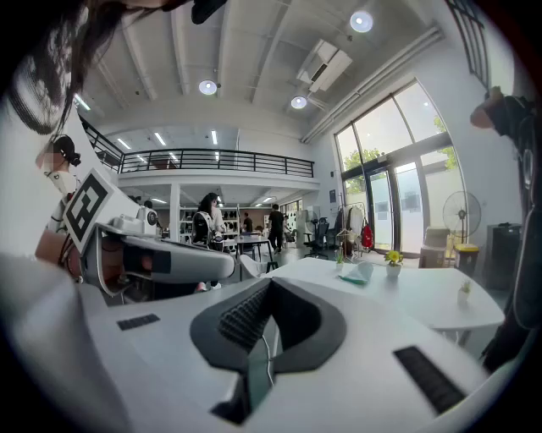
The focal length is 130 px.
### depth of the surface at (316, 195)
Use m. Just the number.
5.07

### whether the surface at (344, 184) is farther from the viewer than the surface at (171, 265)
yes

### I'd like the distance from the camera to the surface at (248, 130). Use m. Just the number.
4.43

